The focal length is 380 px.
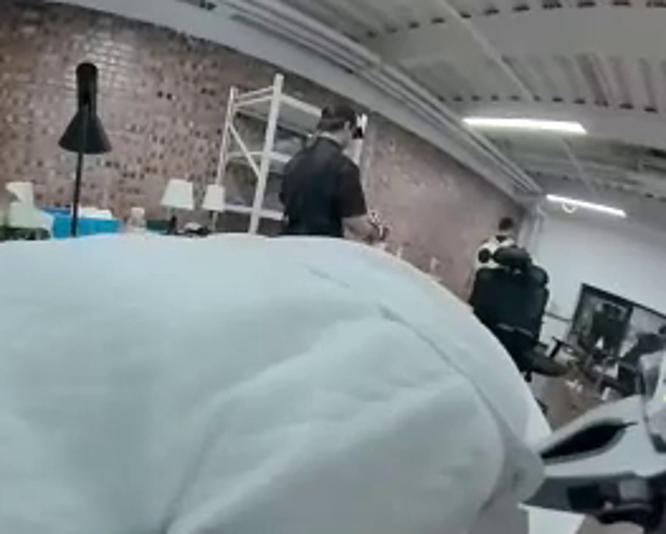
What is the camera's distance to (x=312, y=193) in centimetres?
192.5

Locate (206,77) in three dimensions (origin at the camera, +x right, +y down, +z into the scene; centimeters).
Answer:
(-90.4, -158.9, 300.2)

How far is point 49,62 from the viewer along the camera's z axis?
2120 mm

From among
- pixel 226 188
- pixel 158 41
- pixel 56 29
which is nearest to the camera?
pixel 56 29

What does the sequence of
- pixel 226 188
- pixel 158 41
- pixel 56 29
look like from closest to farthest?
pixel 56 29
pixel 158 41
pixel 226 188

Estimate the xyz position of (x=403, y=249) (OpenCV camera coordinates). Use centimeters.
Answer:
(88.4, -22.6, 522.5)

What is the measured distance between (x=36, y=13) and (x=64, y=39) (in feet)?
0.90

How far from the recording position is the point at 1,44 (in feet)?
6.10

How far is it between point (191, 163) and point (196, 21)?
1.16 meters

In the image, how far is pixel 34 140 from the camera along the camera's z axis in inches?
83.44

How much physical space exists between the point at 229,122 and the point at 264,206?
0.74 meters

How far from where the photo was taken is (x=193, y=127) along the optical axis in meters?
3.00

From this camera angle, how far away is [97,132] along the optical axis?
2.635ft

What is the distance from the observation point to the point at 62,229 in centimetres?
88.8

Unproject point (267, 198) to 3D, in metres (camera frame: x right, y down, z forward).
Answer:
(-0.531, -0.587, 3.335)

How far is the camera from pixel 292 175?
78.65 inches

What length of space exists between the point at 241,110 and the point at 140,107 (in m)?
0.83

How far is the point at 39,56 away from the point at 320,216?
7.346ft

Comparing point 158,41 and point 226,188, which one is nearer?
point 158,41

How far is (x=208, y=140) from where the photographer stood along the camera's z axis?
10.199 feet

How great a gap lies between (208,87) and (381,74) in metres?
1.71

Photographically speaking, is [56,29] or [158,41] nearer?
[56,29]
